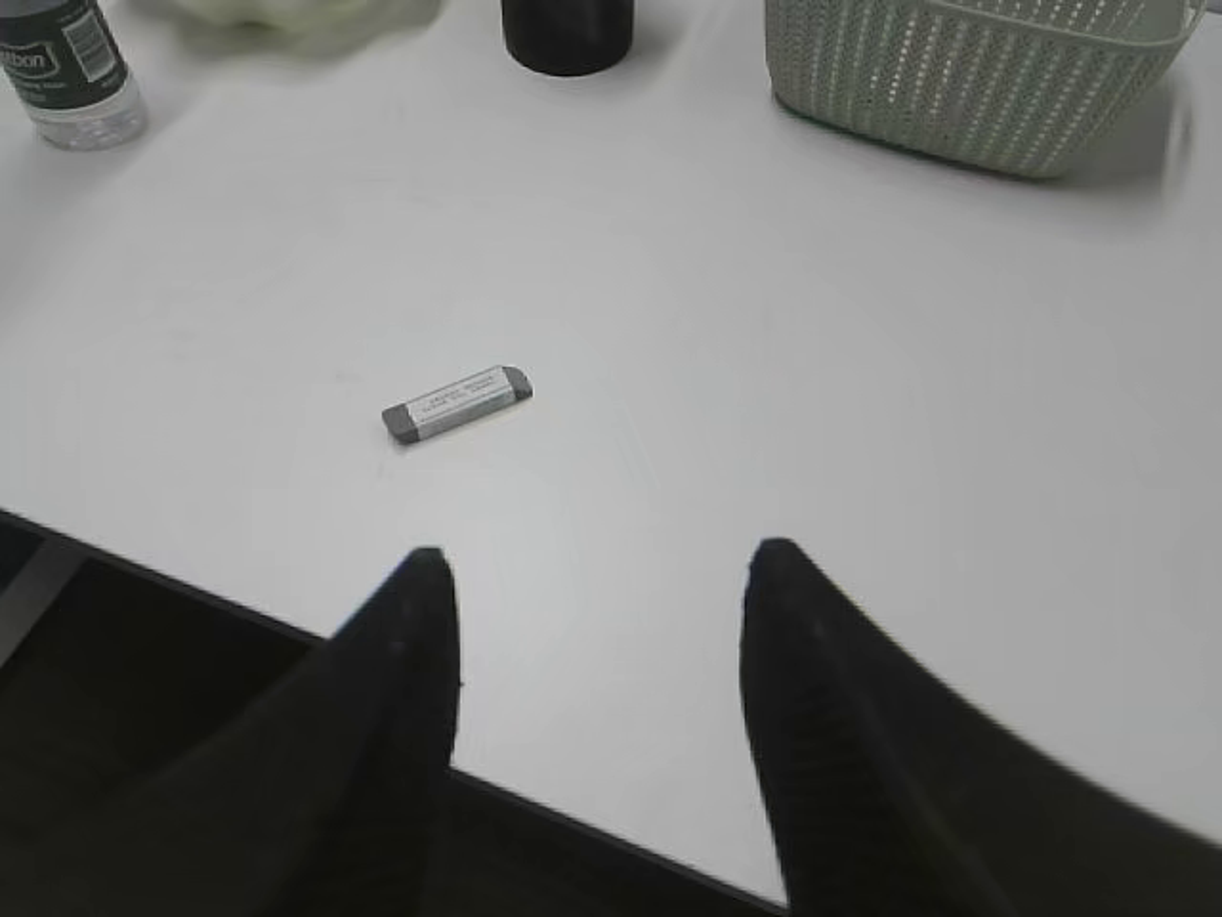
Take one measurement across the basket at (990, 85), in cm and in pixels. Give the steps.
Physical span ~ 17.2 cm
Edges: (774, 88), (1146, 88)
Apparent span = 1146 - 774 = 372 px
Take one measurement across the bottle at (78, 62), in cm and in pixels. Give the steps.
Physical span ~ 5.1 cm
Edges: (17, 92), (115, 45)
Apparent span = sqrt((115 - 17)**2 + (92 - 45)**2) = 109 px
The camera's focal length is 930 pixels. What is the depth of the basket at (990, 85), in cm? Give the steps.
Depth = focal length * physical span / apparent span = 930 * 17.2 / 372 = 43.0 cm
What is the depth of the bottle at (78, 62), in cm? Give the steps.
Depth = focal length * physical span / apparent span = 930 * 5.1 / 109 = 43.5 cm
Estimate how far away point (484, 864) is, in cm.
90.5
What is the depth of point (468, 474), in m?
0.376
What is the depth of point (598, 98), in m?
0.512
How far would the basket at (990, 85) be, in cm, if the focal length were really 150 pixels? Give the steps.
Depth = focal length * physical span / apparent span = 150 * 17.2 / 372 = 6.9 cm
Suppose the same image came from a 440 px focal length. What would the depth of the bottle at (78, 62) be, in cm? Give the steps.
Depth = focal length * physical span / apparent span = 440 * 5.1 / 109 = 20.6 cm
